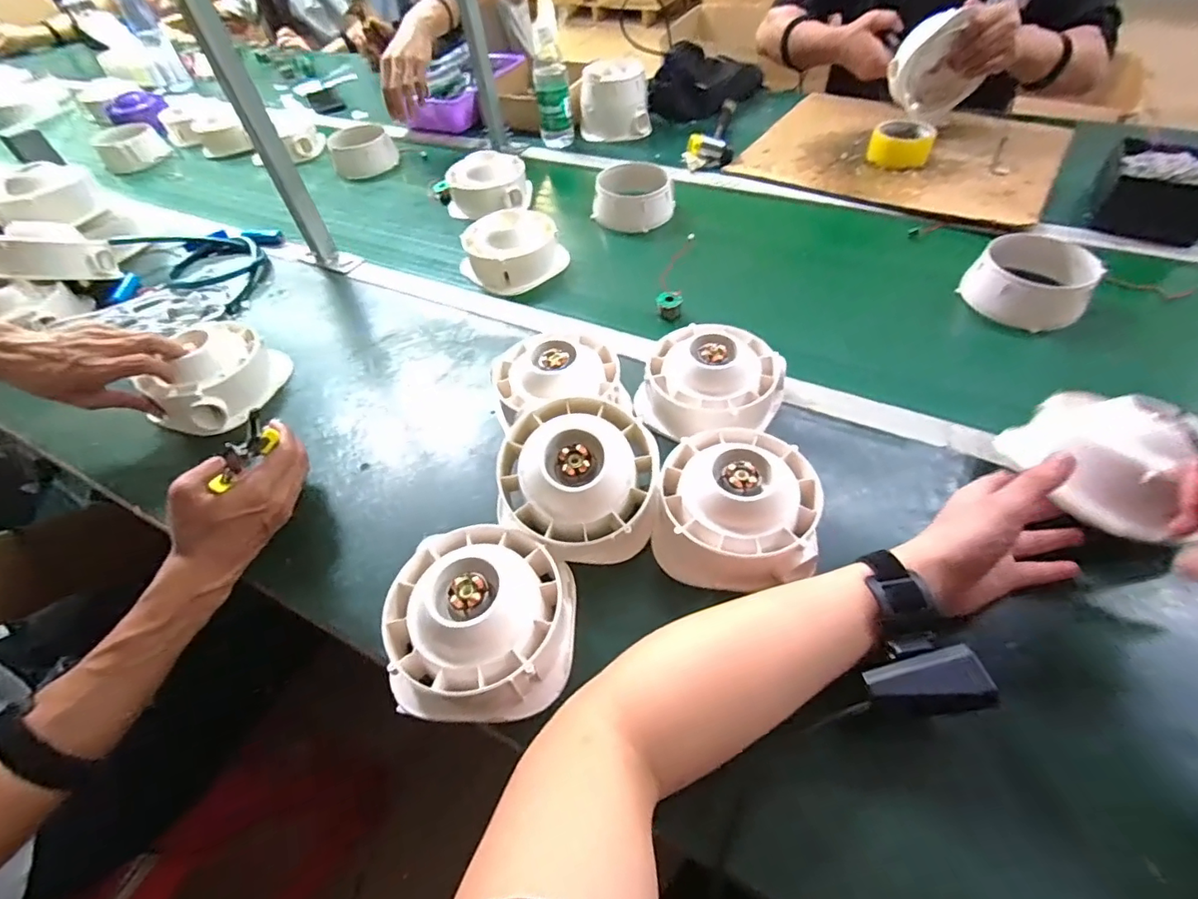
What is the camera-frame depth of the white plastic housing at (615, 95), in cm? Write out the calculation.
Opposite edges: (617, 59), (616, 142)
Physical span parallel to the image plane ≈ 16.0 cm
Apparent span = √((617 - 616)² + (142 - 59)²) = 83 px
Focal length ≈ 520 px
Distance from the camera = focal length × physical span / apparent span = 520 × 16.0 / 83 = 100.2 cm
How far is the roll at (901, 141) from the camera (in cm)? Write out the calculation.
Opposite edges: (867, 144), (934, 144)
Physical span parallel to the image plane ≈ 10.7 cm
Apparent span = 934 - 867 = 67 px
Distance from the camera = focal length × physical span / apparent span = 520 × 10.7 / 67 = 83.0 cm
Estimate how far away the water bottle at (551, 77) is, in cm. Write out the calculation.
Opposite edges: (543, 23), (559, 149)
Physical span parallel to the image plane ≈ 23.2 cm
Apparent span = √((559 - 543)² + (149 - 23)²) = 127 px
Distance from the camera = focal length × physical span / apparent span = 520 × 23.2 / 127 = 95.0 cm
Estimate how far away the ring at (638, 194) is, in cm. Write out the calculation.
Opposite edges: (593, 200), (675, 200)
Physical span parallel to the image plane ≈ 12.9 cm
Apparent span = 675 - 593 = 82 px
Distance from the camera = focal length × physical span / apparent span = 520 × 12.9 / 82 = 81.8 cm
